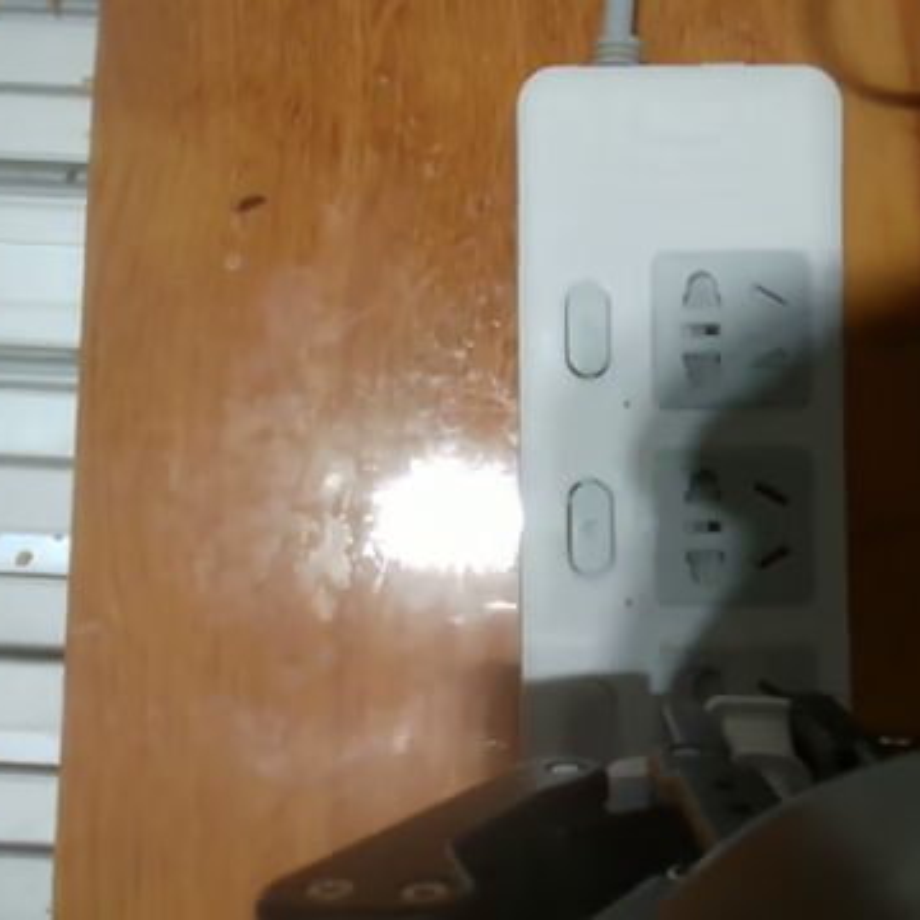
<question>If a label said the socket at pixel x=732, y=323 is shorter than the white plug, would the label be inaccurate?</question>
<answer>no</answer>
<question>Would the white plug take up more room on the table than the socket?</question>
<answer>yes</answer>
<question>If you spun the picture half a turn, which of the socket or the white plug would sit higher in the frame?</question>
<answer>the socket</answer>
